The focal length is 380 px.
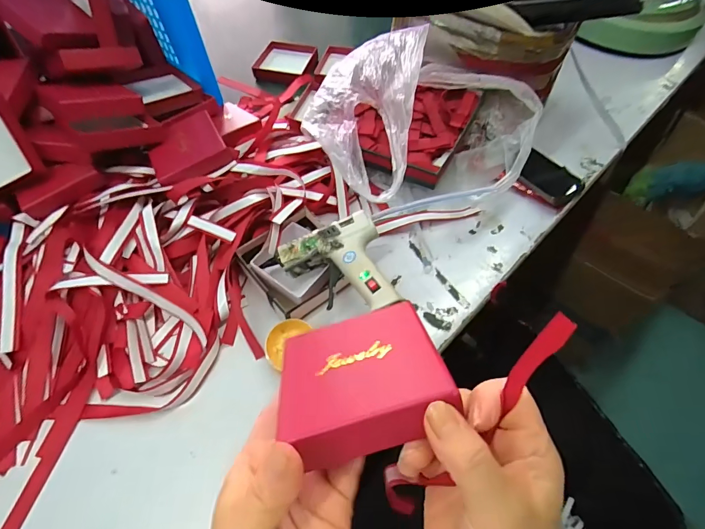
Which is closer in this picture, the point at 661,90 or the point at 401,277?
the point at 401,277

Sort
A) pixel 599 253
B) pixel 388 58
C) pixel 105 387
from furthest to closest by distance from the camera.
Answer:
pixel 599 253
pixel 388 58
pixel 105 387

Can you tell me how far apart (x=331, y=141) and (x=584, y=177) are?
1.189 ft

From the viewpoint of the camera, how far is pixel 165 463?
0.35 metres

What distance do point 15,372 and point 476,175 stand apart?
0.55m

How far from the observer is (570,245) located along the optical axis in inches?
32.99

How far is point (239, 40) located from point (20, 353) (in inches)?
27.22

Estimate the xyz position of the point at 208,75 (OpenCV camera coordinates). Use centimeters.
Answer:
(-20.2, -26.6, 54.0)

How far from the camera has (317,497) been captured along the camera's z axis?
0.20m

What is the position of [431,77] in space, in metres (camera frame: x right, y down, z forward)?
(0.090, -0.212, 0.436)

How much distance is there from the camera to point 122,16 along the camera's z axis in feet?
1.65

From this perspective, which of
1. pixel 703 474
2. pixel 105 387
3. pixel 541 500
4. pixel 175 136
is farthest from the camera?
pixel 703 474

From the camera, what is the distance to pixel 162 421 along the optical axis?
367 mm

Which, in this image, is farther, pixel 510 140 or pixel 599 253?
pixel 599 253

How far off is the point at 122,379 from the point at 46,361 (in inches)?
3.30

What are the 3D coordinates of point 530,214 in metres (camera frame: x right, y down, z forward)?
(0.235, -0.065, 0.506)

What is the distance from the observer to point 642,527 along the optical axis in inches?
23.62

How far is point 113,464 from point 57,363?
0.402 feet

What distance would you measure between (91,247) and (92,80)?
0.907 ft

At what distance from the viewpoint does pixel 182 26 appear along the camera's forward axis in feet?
1.63

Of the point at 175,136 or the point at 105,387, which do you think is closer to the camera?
the point at 105,387

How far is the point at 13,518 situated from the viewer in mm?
328

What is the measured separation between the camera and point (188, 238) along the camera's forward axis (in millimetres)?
445
